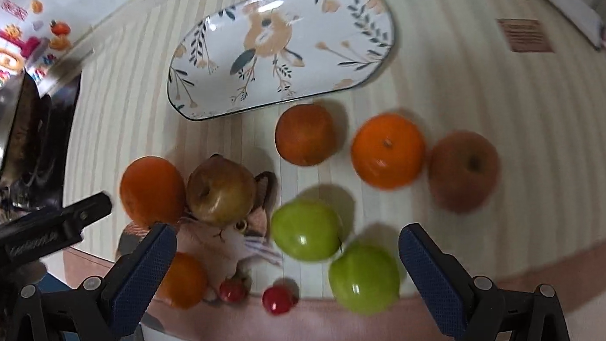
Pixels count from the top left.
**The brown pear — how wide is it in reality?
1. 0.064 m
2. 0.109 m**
1. 0.064 m

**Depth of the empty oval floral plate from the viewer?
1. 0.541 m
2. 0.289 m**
2. 0.289 m

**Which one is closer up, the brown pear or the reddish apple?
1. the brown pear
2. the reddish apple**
2. the reddish apple

